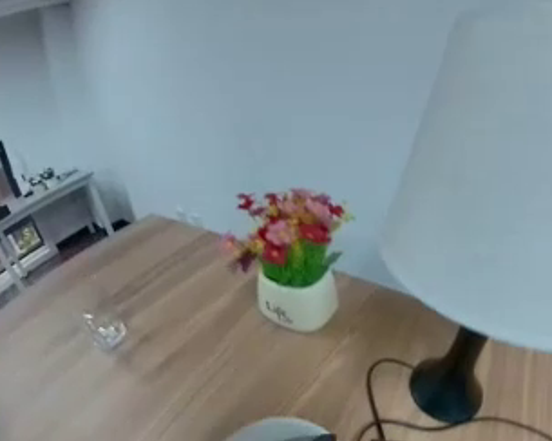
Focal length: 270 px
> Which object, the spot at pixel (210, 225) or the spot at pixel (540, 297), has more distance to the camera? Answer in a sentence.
Checking the spot at pixel (210, 225) against the spot at pixel (540, 297), the farther from the camera turns out to be the spot at pixel (210, 225).
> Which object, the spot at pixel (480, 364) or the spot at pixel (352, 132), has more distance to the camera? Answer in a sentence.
Checking the spot at pixel (480, 364) against the spot at pixel (352, 132), the farther from the camera turns out to be the spot at pixel (352, 132).
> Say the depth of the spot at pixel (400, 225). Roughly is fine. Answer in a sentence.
The z-distance from the camera to the spot at pixel (400, 225) is 6 in.
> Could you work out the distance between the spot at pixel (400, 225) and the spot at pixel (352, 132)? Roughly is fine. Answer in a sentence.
The distance from the spot at pixel (400, 225) to the spot at pixel (352, 132) is 31 in.
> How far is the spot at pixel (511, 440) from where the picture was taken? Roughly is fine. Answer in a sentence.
In camera coordinates, the spot at pixel (511, 440) has a depth of 6 in.
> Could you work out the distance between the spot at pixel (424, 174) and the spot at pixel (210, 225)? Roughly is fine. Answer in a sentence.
The distance from the spot at pixel (424, 174) to the spot at pixel (210, 225) is 62 in.
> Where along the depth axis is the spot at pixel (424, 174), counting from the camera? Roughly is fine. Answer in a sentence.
Measured from the camera, the spot at pixel (424, 174) is 6 in away.
